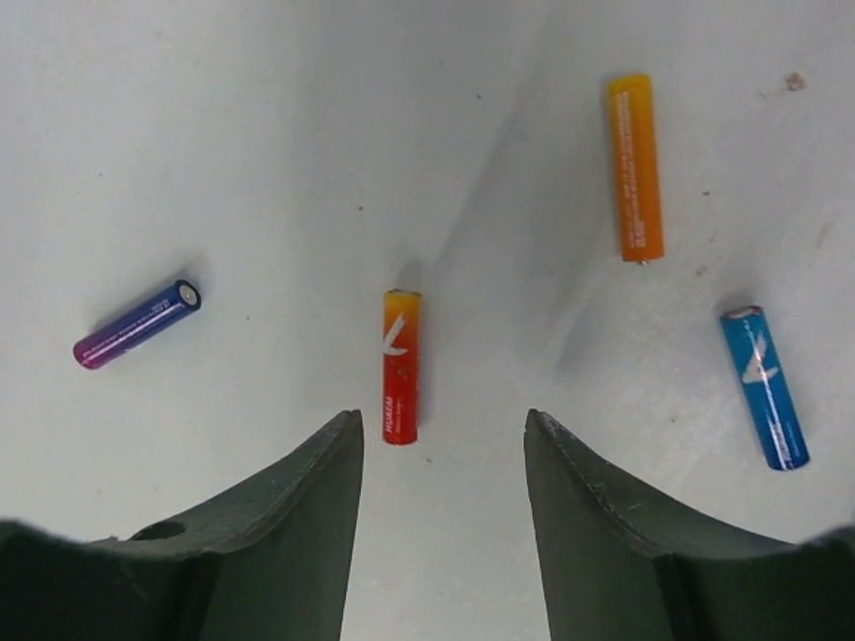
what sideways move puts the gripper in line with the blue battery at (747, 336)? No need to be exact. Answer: right by 3 inches
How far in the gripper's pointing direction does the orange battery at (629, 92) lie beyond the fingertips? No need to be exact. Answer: 2 inches
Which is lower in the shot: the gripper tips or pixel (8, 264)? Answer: the gripper tips
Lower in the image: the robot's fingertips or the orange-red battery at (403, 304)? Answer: the robot's fingertips
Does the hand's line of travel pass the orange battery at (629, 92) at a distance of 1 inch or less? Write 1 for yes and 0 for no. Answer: 0
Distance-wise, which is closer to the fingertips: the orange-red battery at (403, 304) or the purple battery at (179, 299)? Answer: the orange-red battery
